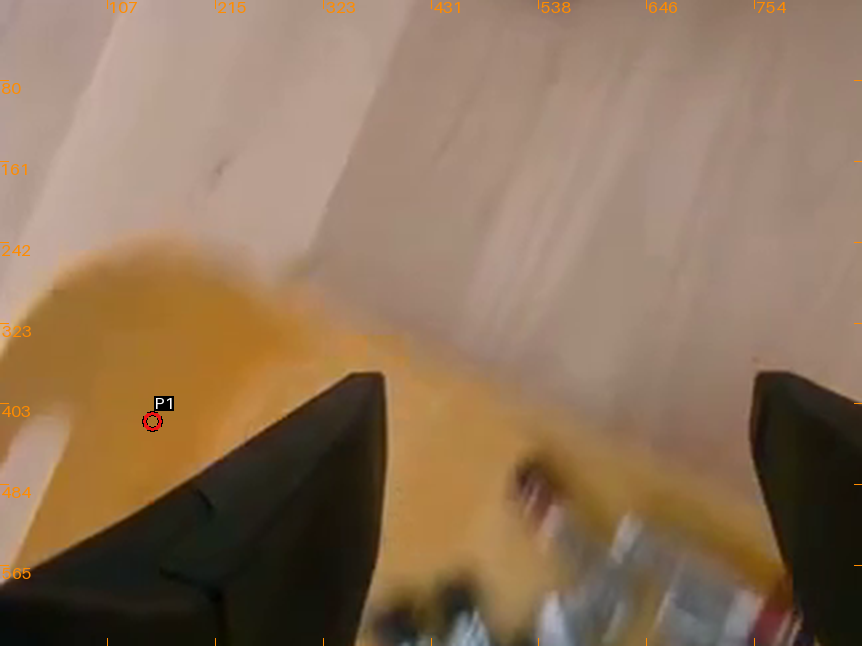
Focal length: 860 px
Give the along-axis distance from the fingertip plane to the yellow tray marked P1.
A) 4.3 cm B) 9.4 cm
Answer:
B) 9.4 cm
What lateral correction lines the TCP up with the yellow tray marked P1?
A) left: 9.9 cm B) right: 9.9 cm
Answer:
A) left: 9.9 cm
